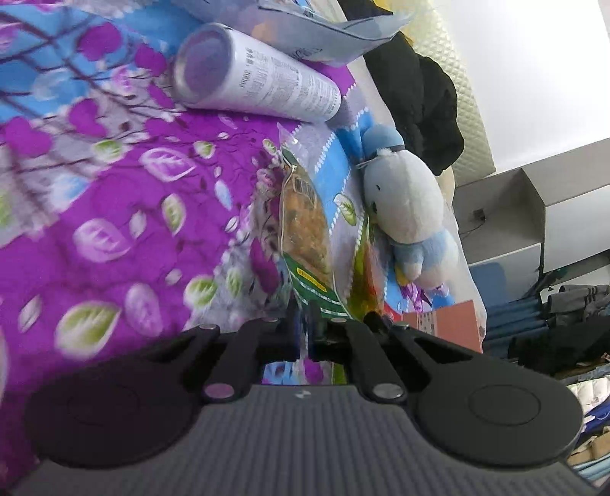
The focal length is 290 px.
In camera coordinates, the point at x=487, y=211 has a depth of 79.3 inches.
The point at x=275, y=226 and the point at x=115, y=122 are 5.2 inches apart.
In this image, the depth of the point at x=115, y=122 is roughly 4.2 inches.
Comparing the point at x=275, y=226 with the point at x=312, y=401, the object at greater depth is the point at x=275, y=226.
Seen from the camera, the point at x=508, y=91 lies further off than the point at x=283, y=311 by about 47.1 inches.
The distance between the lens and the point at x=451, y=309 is 14.1 inches.
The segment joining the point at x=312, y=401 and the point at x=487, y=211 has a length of 97.9 inches.
